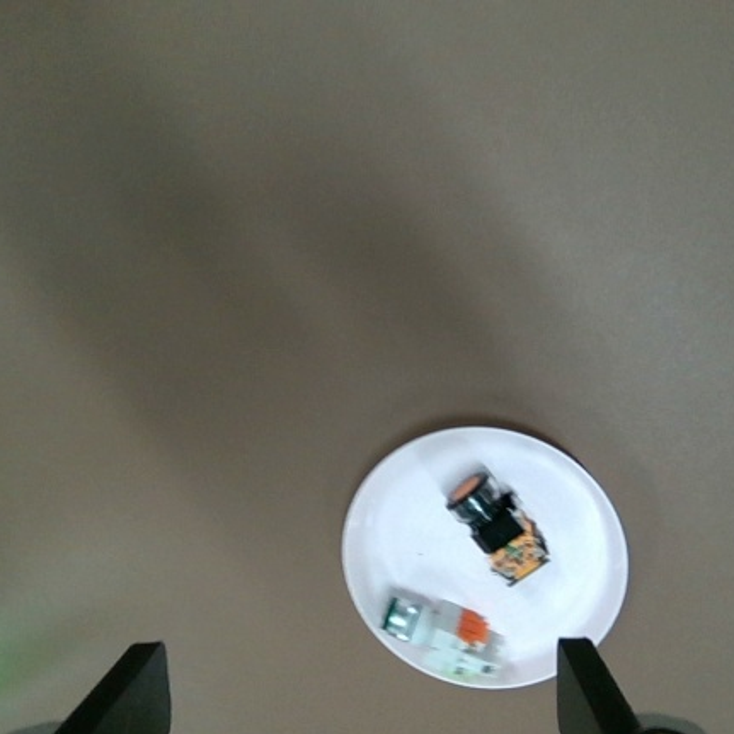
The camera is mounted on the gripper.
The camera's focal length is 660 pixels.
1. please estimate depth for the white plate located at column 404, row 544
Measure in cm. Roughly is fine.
Approximately 45cm.
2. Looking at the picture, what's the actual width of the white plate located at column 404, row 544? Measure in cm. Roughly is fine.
Approximately 19cm.
